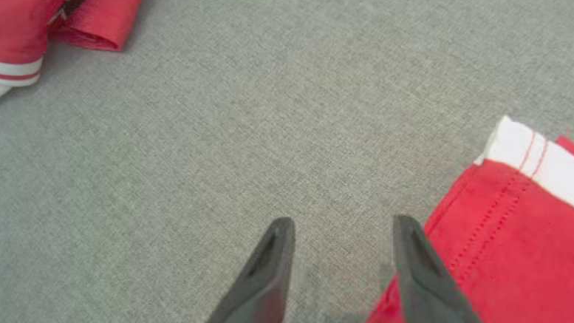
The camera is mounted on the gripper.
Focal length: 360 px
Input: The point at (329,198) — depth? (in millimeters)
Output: around 181 millimeters
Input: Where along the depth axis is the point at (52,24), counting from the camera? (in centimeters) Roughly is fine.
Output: around 25 centimeters
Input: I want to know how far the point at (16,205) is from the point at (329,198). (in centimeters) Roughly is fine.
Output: around 19 centimeters
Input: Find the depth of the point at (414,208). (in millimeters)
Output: around 169 millimeters
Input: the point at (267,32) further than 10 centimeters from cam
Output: yes
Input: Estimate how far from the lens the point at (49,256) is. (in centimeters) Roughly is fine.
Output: around 21 centimeters
